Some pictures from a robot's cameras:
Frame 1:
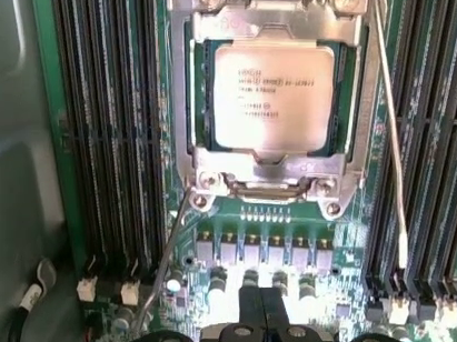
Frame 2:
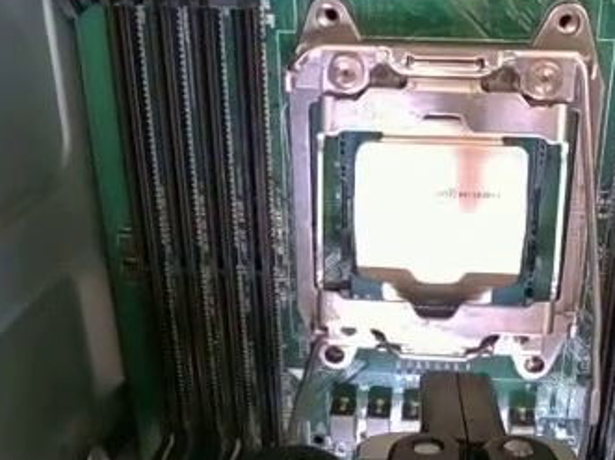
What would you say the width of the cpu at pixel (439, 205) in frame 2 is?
1.7 inches
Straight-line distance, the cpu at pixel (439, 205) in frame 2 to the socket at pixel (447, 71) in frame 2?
1.3 inches
